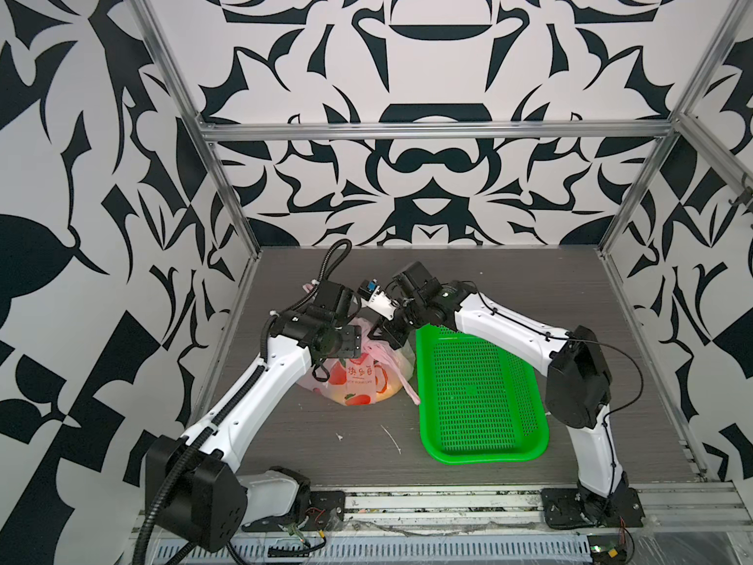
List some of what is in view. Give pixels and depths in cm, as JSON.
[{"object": "aluminium frame", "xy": [700, 505], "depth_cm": 77.8}, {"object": "white slotted cable duct", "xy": [529, 547], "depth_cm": 71.8}]
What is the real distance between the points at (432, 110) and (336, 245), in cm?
50.4
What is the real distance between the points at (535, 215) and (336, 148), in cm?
65.2
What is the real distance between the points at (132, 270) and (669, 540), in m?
1.189
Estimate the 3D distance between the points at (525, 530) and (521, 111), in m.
0.951
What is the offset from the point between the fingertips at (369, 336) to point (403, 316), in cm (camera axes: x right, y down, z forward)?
7.8, -5.4, -9.2
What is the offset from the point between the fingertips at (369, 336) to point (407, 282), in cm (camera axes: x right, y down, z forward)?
8.8, -12.2, -13.6
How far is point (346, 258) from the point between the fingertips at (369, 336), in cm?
21.1
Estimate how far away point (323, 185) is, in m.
1.102
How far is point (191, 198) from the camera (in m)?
0.952
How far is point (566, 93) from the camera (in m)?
0.899
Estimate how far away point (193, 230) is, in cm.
96.0
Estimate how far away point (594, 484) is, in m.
0.640
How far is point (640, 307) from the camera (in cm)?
111.4
